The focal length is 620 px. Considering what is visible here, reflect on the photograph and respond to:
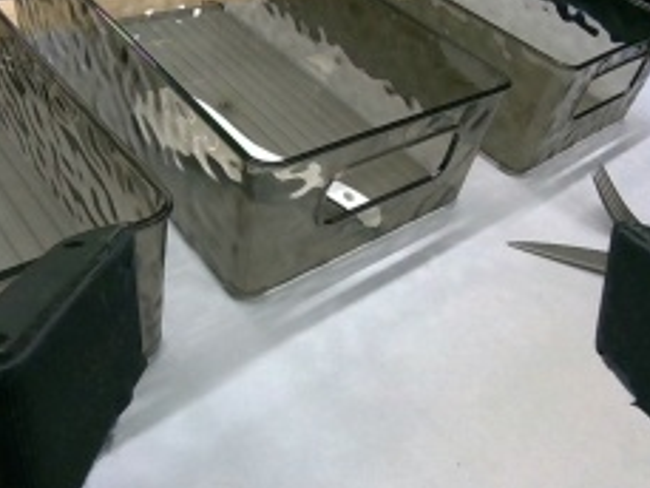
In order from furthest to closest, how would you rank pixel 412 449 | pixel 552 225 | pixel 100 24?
pixel 552 225, pixel 100 24, pixel 412 449

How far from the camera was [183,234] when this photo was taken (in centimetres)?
28.8

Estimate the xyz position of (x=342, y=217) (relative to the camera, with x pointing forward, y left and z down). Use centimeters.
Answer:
(26.9, -0.7, -1.2)

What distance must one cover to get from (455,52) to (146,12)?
0.237 meters

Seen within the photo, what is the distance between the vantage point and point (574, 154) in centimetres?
40.4

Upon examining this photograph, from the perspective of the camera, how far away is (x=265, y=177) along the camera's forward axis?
0.219m

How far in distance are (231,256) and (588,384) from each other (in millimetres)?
164

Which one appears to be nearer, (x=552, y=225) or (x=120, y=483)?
(x=120, y=483)

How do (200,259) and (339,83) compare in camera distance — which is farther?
(339,83)

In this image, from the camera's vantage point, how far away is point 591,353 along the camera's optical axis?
28.3 centimetres

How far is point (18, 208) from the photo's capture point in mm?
279

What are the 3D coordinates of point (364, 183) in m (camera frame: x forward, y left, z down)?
(0.339, -0.022, -0.034)

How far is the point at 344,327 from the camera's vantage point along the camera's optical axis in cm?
27.0

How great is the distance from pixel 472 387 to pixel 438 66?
16.7 centimetres

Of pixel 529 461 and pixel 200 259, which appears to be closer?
pixel 529 461

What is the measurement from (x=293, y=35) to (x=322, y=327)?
229mm

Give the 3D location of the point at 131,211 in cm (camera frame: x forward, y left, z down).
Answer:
(21.9, 6.9, -1.2)

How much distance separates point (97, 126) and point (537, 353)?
20.7 centimetres

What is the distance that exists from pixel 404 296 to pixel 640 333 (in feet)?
0.650

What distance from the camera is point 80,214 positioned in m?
0.267

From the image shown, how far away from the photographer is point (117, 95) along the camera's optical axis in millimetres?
289

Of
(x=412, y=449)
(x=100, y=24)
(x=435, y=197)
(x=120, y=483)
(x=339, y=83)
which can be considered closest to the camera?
(x=120, y=483)

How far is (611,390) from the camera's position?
27.1 centimetres
